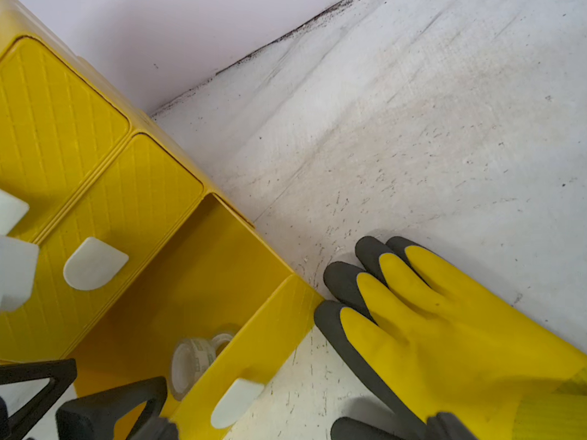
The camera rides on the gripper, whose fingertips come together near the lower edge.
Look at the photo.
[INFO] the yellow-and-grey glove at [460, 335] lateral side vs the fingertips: Right
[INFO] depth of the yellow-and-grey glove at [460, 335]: 221mm
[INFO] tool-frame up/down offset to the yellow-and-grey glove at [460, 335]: Down: 66mm
